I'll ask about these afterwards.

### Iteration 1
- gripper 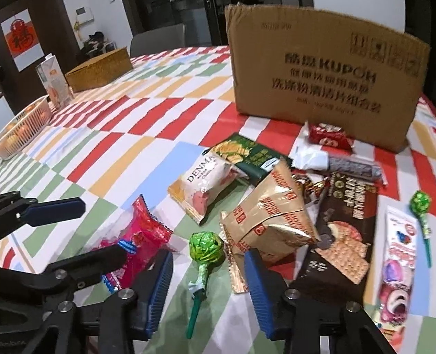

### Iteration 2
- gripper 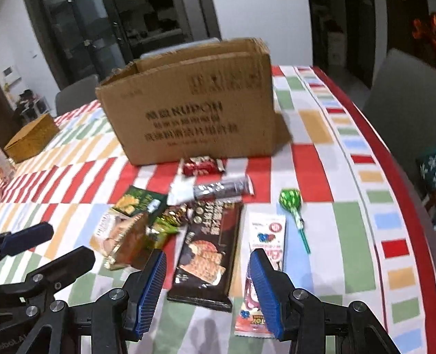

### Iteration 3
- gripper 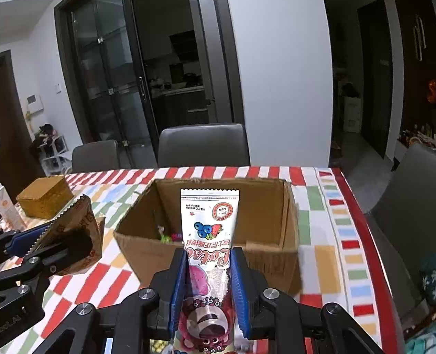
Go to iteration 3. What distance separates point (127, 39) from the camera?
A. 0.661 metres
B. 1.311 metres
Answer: B. 1.311 metres
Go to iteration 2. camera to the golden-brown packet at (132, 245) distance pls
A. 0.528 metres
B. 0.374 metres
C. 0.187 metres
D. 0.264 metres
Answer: C. 0.187 metres
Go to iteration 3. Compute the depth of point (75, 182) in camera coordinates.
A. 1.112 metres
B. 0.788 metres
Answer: B. 0.788 metres
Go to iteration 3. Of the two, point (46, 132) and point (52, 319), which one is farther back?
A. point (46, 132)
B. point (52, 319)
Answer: A. point (46, 132)
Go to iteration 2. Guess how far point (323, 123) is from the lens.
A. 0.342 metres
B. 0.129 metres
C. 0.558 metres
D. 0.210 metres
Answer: A. 0.342 metres
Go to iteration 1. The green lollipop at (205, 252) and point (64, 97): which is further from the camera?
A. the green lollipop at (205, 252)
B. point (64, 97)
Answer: B. point (64, 97)
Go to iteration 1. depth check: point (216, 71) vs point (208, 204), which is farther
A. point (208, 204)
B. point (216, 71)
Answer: B. point (216, 71)
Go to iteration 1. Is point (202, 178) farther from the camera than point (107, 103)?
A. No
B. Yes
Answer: A. No
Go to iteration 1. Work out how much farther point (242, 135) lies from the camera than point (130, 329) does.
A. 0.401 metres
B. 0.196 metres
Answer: B. 0.196 metres
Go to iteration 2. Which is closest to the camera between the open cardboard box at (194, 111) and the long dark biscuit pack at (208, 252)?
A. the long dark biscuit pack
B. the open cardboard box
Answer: A. the long dark biscuit pack
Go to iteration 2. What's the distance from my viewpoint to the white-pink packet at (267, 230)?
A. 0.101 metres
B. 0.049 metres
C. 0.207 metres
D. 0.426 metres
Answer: C. 0.207 metres
